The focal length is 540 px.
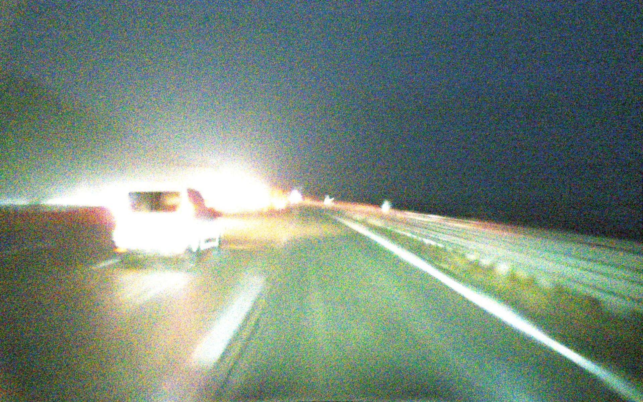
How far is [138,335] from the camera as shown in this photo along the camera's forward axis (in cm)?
608

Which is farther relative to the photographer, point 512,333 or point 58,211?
point 58,211

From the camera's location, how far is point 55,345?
18.7ft

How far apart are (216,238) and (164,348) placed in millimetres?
9041

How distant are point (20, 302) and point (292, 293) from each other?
4004 mm

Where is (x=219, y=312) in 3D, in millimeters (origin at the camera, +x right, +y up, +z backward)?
(-1463, -1489, -7367)

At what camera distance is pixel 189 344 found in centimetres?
574

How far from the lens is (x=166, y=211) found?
10763 mm

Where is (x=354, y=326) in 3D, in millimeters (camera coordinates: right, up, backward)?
(336, -1489, -6591)

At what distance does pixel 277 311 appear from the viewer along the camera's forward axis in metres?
7.51

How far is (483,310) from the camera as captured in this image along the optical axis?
25.5 ft

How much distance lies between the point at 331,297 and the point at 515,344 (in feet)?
10.5

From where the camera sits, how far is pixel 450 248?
14.8 meters

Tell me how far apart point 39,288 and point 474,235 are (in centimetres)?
888

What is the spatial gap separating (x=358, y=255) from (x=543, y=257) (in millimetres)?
6558

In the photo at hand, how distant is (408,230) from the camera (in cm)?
2155

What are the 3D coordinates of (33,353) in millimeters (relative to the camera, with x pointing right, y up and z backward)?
(-2904, -1473, -5359)

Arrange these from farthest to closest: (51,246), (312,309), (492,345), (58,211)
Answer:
1. (58,211)
2. (51,246)
3. (312,309)
4. (492,345)

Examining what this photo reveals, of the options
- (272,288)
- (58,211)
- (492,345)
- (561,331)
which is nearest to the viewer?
(492,345)

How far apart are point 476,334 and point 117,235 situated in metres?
7.37

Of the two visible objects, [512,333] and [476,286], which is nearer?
[512,333]

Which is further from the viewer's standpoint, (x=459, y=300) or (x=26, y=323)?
(x=459, y=300)

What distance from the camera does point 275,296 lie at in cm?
847
